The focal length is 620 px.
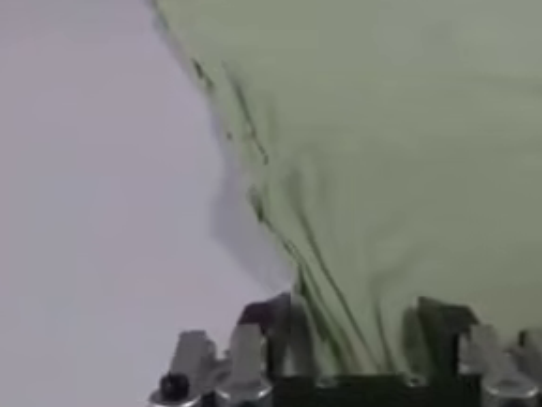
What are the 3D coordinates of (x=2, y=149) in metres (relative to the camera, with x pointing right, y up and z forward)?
(-0.145, 0.030, 0.347)

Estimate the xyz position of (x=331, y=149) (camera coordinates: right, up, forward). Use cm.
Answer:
(3.3, 2.9, 33.0)

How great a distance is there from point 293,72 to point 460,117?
11.8 cm

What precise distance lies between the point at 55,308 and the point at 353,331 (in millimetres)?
118

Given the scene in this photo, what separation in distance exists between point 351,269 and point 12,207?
0.545 ft

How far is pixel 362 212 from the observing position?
28.4 centimetres

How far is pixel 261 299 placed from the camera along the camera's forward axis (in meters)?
0.253

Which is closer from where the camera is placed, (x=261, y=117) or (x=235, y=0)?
(x=261, y=117)

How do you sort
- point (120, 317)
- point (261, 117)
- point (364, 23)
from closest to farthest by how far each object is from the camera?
point (120, 317) → point (261, 117) → point (364, 23)

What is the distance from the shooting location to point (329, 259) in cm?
25.7

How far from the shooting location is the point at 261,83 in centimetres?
39.8

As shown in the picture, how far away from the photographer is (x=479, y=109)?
0.364 m

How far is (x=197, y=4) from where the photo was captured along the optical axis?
519 mm

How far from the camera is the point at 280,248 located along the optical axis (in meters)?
0.278

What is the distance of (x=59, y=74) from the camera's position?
1.382 feet

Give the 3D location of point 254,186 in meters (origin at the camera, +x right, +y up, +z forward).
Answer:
(-0.008, 0.009, 0.310)

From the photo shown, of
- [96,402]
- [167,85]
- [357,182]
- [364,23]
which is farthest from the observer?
[364,23]

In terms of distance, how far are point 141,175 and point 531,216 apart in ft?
0.639

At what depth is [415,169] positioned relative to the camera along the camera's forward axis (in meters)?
0.312

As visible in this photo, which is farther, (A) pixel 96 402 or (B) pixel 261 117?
(B) pixel 261 117

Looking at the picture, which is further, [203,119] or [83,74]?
[83,74]

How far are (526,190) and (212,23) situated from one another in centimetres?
29.0

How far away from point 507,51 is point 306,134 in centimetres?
19.8
